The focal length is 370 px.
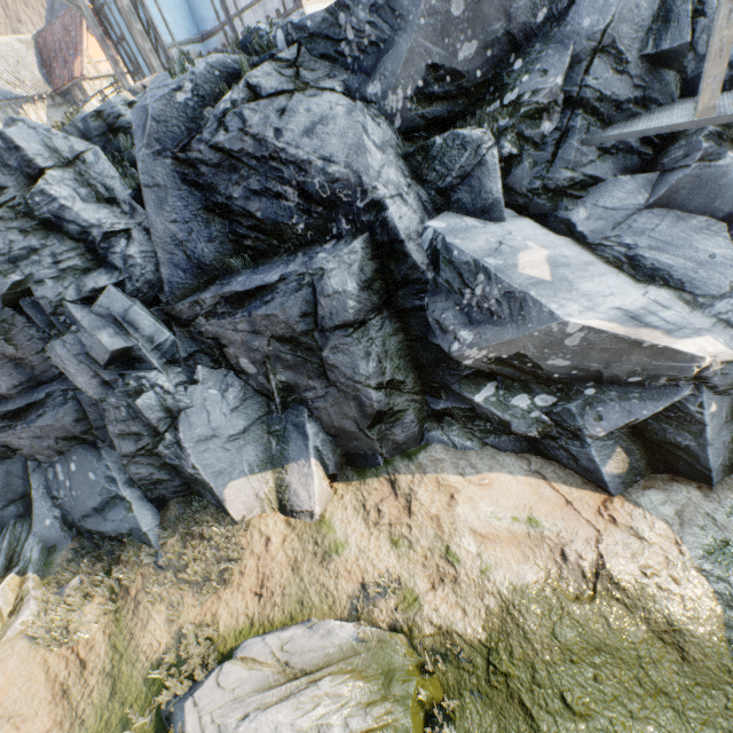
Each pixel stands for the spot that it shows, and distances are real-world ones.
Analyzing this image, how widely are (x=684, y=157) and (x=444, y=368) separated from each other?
5862 mm

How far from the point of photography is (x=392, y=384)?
7.60m

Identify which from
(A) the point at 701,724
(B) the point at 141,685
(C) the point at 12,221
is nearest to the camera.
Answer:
(A) the point at 701,724

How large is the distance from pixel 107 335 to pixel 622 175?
437 inches

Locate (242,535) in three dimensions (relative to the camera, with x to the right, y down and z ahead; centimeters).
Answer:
(-253, 344, 746)

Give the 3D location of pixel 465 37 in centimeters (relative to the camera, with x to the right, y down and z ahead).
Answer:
(175, -583, 649)

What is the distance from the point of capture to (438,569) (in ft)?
21.9

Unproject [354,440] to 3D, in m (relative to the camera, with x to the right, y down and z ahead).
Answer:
(-0.27, 1.64, 8.12)

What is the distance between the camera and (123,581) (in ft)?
24.4

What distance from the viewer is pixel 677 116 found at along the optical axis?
6680 millimetres

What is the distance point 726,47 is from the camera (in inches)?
222

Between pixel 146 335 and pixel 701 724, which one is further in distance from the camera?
pixel 146 335

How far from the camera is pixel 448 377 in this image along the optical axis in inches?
312

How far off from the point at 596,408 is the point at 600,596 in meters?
3.28

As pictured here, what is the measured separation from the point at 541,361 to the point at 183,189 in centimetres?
779

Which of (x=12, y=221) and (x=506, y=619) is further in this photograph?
(x=12, y=221)

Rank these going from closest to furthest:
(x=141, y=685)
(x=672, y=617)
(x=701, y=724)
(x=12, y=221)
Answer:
(x=701, y=724) → (x=672, y=617) → (x=141, y=685) → (x=12, y=221)

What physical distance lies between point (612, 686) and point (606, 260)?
7232 mm

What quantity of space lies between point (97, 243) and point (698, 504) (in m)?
12.9

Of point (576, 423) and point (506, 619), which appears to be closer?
point (506, 619)

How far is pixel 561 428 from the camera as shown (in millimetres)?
7617

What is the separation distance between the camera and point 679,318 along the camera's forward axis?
6523mm

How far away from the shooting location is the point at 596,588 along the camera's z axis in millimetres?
6219
